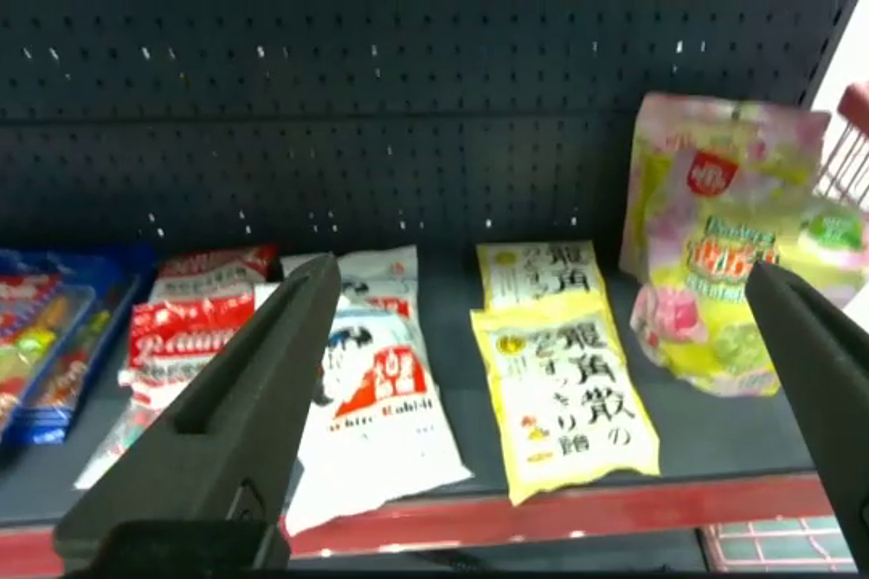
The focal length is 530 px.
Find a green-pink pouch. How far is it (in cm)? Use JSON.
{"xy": [718, 225], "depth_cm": 35.6}
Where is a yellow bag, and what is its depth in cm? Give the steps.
Pixel: (565, 378)
Edges: (495, 407), (629, 379)
Size in the image = sqrt((629 - 495)**2 + (407 - 379)**2) = 137 px
Real size ~ 10.3 cm
Depth = focal length * real size / size in the image = 530 * 10.3 / 137 = 39.8 cm
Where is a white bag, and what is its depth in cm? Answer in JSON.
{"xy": [372, 386], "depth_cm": 36.1}
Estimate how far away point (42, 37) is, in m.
0.364
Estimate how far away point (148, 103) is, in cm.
39.8
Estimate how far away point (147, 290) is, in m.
0.479
